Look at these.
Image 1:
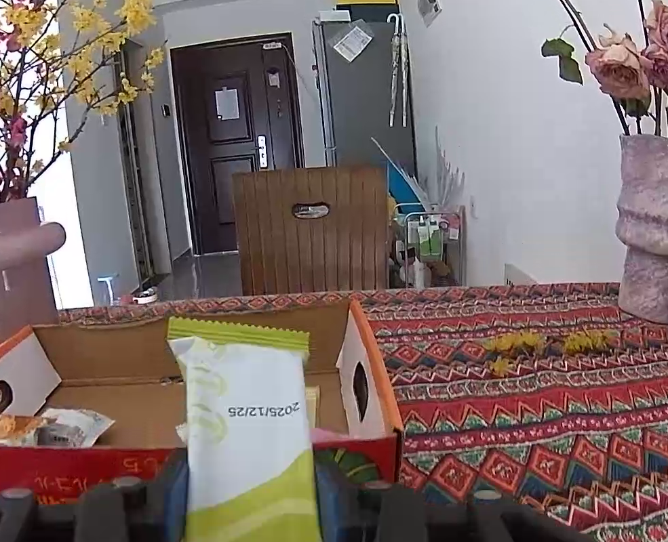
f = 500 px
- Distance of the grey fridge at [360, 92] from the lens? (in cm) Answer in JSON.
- {"result_cm": 301.6}
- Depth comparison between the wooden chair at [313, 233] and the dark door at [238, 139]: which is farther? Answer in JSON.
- {"result": "dark door"}
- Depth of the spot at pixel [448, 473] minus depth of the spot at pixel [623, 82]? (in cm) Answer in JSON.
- {"result_cm": -12.5}
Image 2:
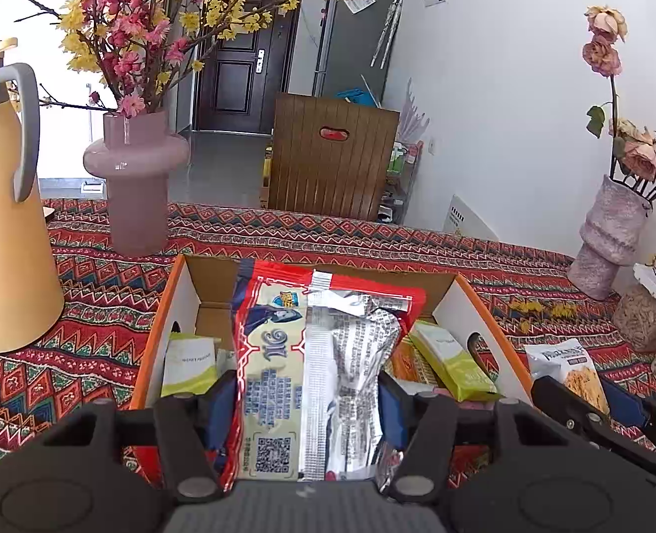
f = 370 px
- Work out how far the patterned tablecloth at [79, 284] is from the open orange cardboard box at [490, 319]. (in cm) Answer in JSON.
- {"result_cm": 49.3}
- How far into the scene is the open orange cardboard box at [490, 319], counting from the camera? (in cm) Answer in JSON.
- {"result_cm": 36.6}
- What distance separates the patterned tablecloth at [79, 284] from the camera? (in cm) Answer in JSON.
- {"result_cm": 39.8}
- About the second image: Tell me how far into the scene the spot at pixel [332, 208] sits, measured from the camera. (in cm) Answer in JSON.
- {"result_cm": 124.5}
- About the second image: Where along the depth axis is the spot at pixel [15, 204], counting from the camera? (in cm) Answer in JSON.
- {"result_cm": 24.3}
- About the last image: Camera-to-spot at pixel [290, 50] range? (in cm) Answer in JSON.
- {"result_cm": 404.9}
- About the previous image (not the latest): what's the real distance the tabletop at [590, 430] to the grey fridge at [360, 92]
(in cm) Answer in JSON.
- {"result_cm": 293.9}
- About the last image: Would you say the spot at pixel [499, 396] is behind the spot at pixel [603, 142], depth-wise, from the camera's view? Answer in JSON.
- {"result": false}
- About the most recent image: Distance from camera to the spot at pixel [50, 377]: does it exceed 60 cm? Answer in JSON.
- {"result": false}
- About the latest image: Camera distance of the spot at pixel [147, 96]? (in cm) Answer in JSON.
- {"result_cm": 38.4}
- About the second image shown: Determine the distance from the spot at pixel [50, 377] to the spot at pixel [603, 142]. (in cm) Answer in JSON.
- {"result_cm": 119.9}
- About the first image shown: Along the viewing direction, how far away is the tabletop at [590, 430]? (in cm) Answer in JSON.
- {"result_cm": 34.9}
